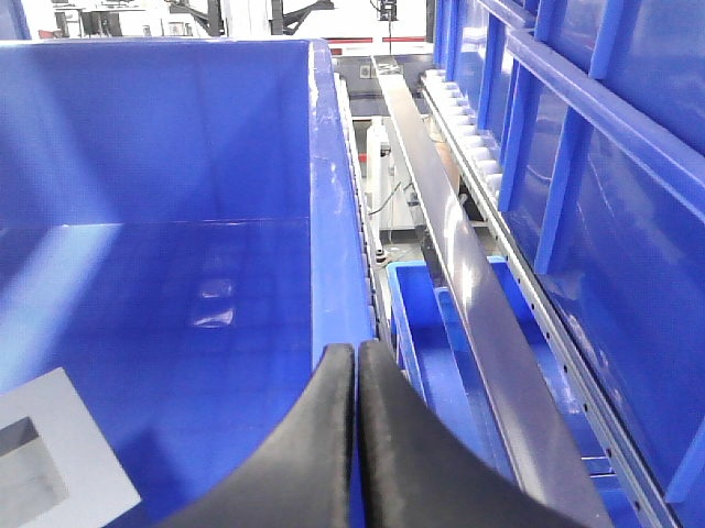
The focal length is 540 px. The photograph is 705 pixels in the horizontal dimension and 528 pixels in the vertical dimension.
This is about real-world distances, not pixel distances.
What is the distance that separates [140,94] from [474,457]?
1.445 ft

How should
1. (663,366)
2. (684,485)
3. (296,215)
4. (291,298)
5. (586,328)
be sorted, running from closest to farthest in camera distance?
(684,485) → (663,366) → (586,328) → (291,298) → (296,215)

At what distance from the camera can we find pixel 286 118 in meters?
0.46

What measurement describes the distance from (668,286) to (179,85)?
1.220ft

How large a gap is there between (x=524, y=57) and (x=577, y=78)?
0.09 m

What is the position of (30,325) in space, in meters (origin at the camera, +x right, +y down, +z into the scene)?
(-0.230, 0.057, 0.395)

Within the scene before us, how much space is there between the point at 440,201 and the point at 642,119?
22.3 cm

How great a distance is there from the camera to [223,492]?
0.213 feet

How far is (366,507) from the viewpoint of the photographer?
2.93 inches

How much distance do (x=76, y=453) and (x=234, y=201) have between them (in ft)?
1.01

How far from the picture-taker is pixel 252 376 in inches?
13.95

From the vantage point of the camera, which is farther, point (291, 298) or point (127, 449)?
point (291, 298)

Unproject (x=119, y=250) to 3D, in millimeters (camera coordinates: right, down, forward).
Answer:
(-199, 3, 472)

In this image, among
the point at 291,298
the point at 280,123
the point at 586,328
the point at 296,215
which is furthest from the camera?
the point at 296,215

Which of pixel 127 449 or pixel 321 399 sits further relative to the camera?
pixel 127 449

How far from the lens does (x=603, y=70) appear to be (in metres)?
0.34

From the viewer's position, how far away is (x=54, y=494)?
223mm

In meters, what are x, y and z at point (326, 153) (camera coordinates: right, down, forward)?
(-0.011, -0.042, 0.246)

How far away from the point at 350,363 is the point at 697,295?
8.87 inches

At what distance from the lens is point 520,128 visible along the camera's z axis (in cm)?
47.2

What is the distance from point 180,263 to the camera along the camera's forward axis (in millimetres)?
458

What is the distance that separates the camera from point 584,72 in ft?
1.18

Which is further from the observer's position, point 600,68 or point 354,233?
point 600,68
